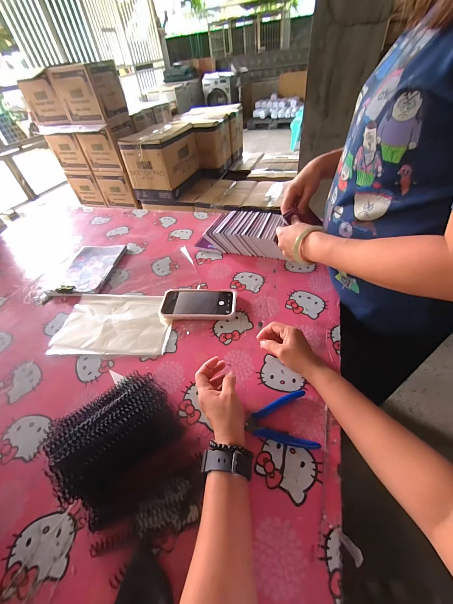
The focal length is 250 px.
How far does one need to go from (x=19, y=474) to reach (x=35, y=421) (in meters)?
0.079

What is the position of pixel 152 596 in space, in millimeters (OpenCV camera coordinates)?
(-80, 318, 270)

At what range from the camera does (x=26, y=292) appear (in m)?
0.681

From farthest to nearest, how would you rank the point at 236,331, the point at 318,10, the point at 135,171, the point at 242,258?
the point at 135,171 > the point at 318,10 > the point at 242,258 > the point at 236,331

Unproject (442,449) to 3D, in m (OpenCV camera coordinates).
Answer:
(0.909, 0.622, 1.052)

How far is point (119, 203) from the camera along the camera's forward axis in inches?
80.77

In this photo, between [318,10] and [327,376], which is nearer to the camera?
[327,376]

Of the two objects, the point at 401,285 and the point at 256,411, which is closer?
the point at 401,285

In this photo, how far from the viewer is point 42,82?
1586 millimetres

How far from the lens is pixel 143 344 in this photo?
52.2 cm

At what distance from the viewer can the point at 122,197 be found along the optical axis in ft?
6.616

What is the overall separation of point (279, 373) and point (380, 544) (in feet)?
2.698

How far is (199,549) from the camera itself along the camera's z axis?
10.63 inches

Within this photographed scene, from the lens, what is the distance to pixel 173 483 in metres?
0.354

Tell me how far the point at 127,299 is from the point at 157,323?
4.96 inches

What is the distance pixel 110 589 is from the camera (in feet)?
0.938

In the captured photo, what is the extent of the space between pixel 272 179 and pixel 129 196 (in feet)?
3.767

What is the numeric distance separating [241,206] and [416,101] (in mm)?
1409

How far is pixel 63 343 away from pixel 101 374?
5.28 inches

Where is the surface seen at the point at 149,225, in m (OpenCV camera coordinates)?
(-0.276, -0.272, 0.891)

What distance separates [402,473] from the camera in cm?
29.8

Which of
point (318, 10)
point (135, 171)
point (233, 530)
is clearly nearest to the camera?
point (233, 530)

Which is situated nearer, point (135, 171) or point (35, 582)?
point (35, 582)
